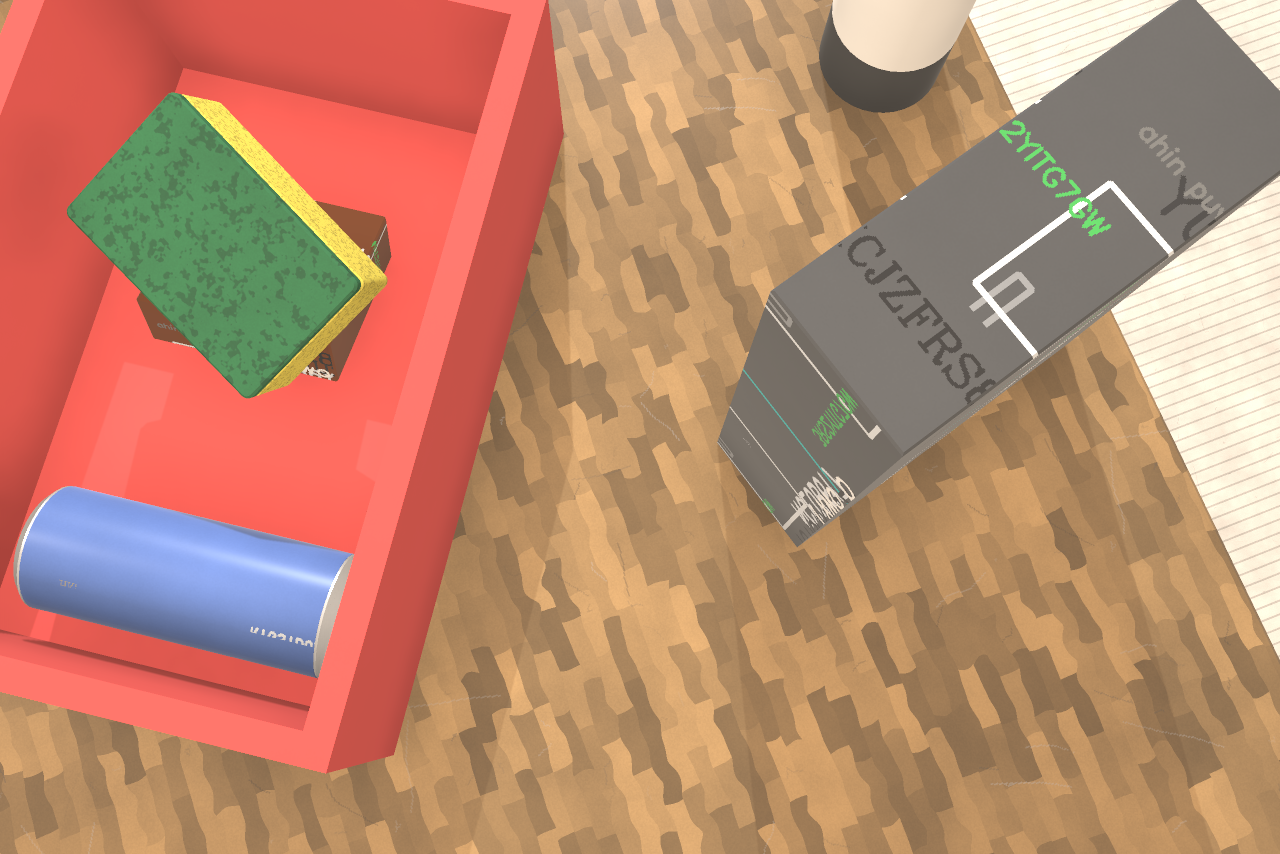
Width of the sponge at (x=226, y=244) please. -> About 7.3 cm, judging by the image.
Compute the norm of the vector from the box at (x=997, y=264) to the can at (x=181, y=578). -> About 33.5 cm.
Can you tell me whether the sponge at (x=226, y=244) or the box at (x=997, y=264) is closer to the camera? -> It's the box.
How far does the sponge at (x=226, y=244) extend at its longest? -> Roughly 10.7 cm at its longest.
